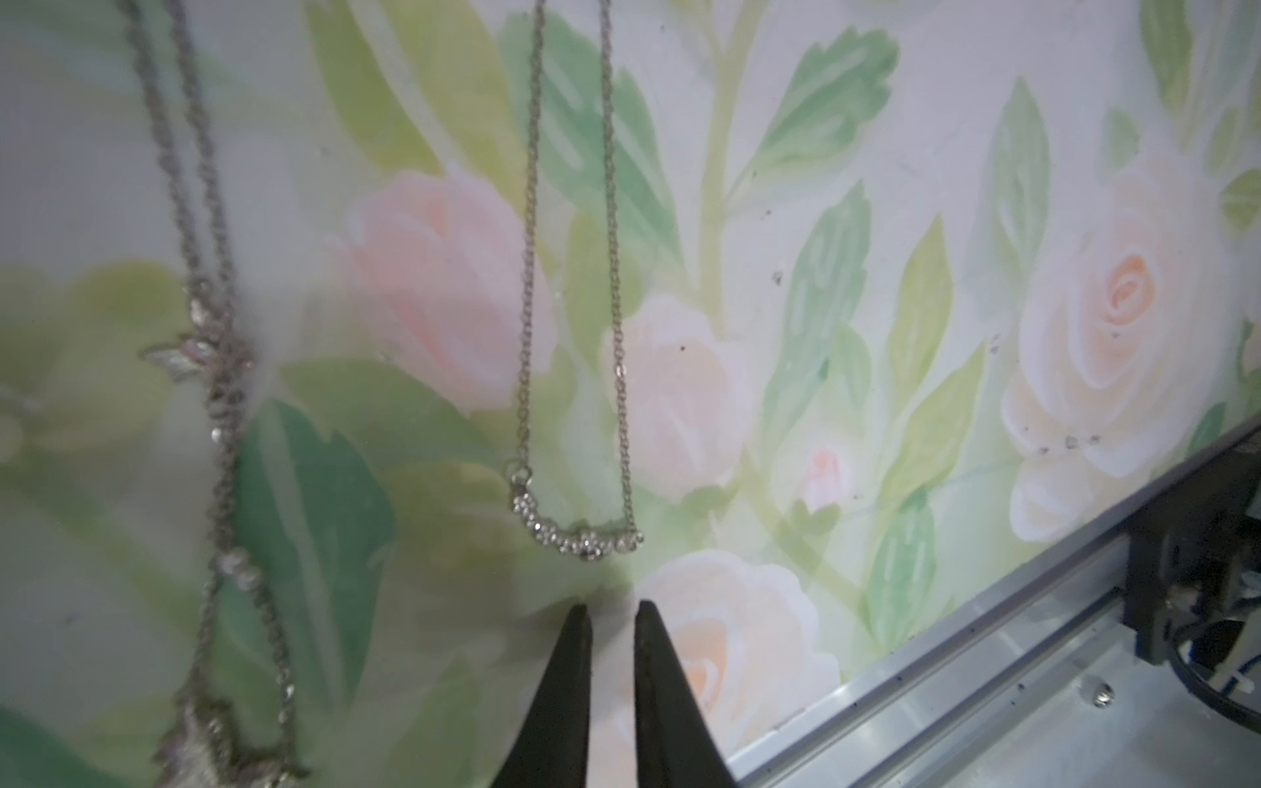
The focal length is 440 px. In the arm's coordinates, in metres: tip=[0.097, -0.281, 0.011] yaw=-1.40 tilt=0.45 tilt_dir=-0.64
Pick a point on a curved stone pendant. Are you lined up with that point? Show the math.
Curved stone pendant: at (580, 536)
Spot straight below the gripper: (610, 616)
Offset right in the image ≈ -0.007 m
Offset up in the image ≈ 0.019 m
Image right, in the arm's axes = (cos(yaw), sin(yaw)) = (cos(-1.40), sin(-1.40)) = (0.170, -0.985)
Image up, in the arm's axes = (-sin(yaw), cos(yaw)) = (0.985, 0.170)
Move = offset right · image right + offset up · image up = -0.007 · (0.170, -0.985) + 0.019 · (0.985, 0.170) = (0.018, 0.010) m
New position = tip + move = (0.097, -0.281) + (0.018, 0.010) = (0.115, -0.271) m
Length of the move = √(0.018² + 0.010²) = 0.021 m
Lined up (within 0.02 m)? 0.021 ≥ 0.02, so no
